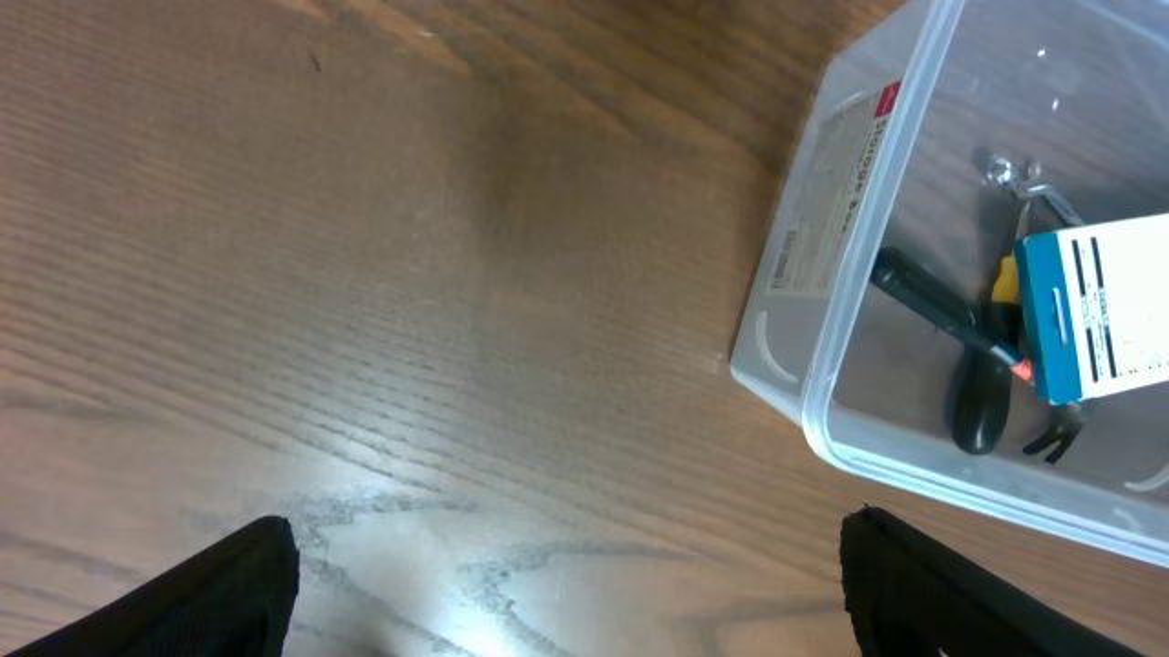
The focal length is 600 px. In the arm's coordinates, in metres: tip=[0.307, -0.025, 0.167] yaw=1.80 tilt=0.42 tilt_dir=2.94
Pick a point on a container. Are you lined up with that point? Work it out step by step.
Container: at (1025, 81)
Going straight down, the gripper lands at: (515, 371)
Offset right in the image ~ 0.256 m
Offset up in the image ~ 0.146 m
Image right, in the arm's axes = (cos(yaw), sin(yaw)) = (cos(1.80), sin(1.80)) = (-0.227, 0.974)
Image up, in the arm's axes = (-sin(yaw), cos(yaw)) = (-0.974, -0.227)
Move = offset right * image right + offset up * image up = 0.256 * (-0.227, 0.974) + 0.146 * (-0.974, -0.227) = (-0.200, 0.216) m
New position = tip + move = (0.307, -0.025) + (-0.200, 0.216) = (0.107, 0.191) m
Distance to move = sqrt((-0.200)**2 + 0.216**2) = 0.294 m
Lined up (within 0.02 m)? 0.294 >= 0.02, so no
